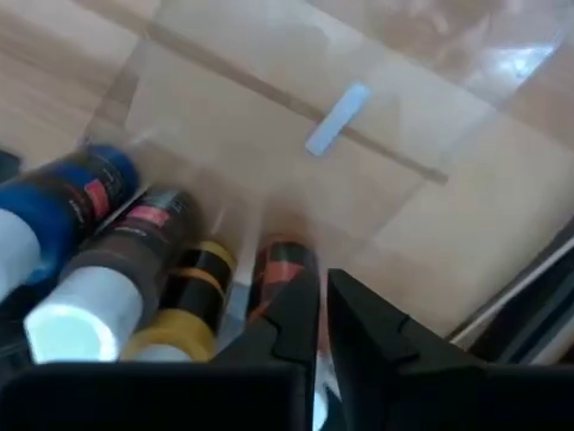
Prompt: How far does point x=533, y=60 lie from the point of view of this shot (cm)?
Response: Around 17.6 cm

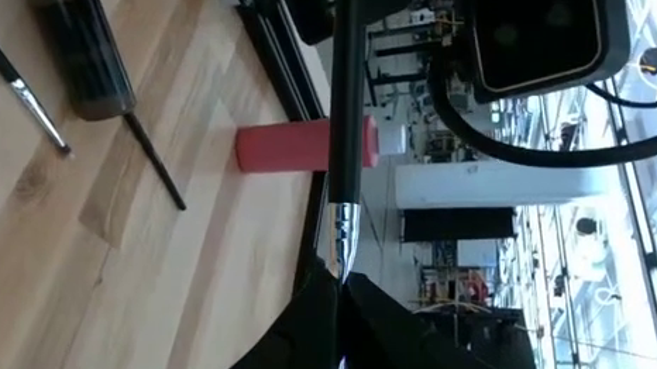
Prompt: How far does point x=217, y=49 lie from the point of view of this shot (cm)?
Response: Around 43.2 cm

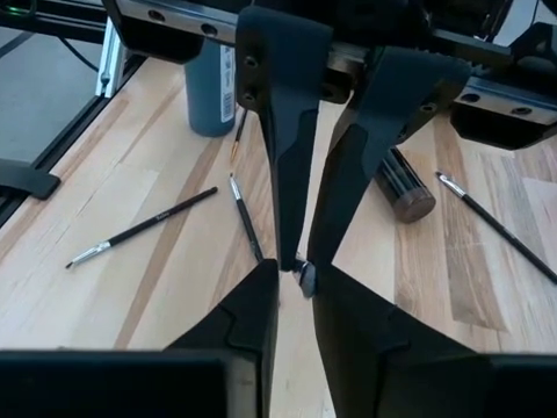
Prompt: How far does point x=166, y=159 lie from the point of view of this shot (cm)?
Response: Around 36.5 cm

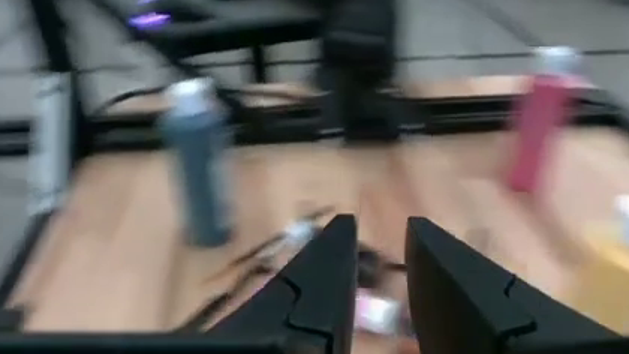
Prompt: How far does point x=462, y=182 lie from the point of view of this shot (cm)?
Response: Around 57.3 cm

